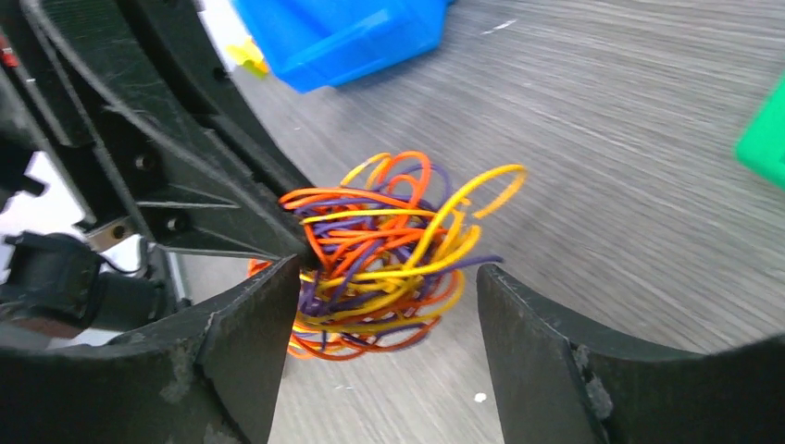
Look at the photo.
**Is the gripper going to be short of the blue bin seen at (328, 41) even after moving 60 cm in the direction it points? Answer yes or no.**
no

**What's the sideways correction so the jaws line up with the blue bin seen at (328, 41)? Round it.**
left: 2 in

